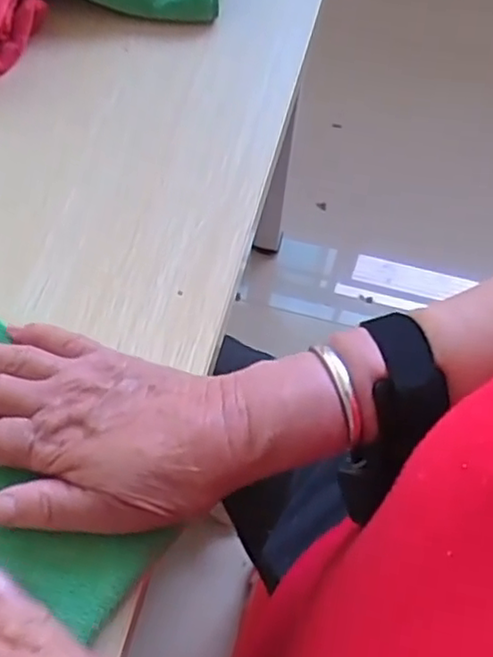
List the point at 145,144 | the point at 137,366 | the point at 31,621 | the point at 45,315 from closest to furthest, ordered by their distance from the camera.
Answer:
the point at 31,621
the point at 137,366
the point at 45,315
the point at 145,144

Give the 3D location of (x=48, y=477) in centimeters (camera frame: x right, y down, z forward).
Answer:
(-8.9, 6.7, 30.6)

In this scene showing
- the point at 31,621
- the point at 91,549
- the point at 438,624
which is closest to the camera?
the point at 438,624

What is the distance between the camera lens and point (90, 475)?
0.958 feet

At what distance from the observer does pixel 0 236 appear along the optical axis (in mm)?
409

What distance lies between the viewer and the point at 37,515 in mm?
295

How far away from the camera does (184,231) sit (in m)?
0.41

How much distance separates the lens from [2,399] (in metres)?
0.32

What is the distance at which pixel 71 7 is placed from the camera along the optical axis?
1.599 feet

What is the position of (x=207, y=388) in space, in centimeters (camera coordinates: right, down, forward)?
(-1.8, 2.8, 32.0)

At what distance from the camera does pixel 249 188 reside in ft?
1.42

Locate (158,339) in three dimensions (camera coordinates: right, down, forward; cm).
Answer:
(-5.0, 0.6, 38.3)

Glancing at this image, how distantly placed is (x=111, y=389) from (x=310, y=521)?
22.9cm

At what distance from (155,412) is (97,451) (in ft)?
0.10

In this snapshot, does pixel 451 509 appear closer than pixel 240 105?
Yes

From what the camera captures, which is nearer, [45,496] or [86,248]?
[45,496]

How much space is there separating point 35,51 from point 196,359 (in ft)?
0.87

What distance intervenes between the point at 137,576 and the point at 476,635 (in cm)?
17.3

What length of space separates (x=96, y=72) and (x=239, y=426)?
0.31 metres

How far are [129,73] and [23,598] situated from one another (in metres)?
0.35

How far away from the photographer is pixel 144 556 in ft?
1.01

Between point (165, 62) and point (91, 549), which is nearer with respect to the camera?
point (91, 549)

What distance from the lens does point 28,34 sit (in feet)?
1.54
